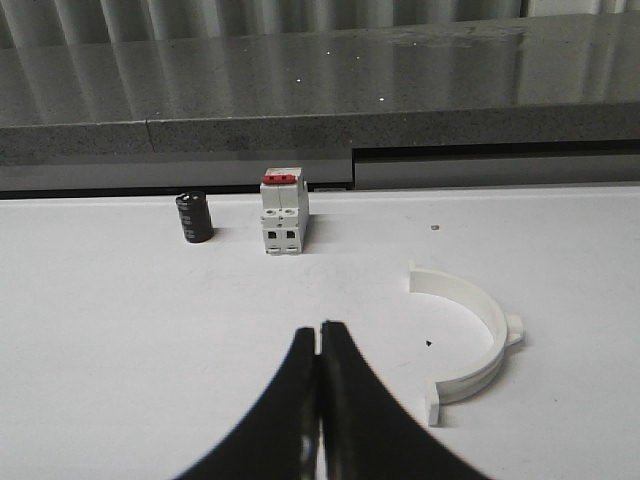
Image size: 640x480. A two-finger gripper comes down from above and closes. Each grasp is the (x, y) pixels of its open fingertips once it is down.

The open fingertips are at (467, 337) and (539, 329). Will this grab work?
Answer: Yes

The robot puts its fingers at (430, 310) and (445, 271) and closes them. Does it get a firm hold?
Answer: Yes

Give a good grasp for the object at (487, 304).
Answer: [[476, 335], [536, 336]]

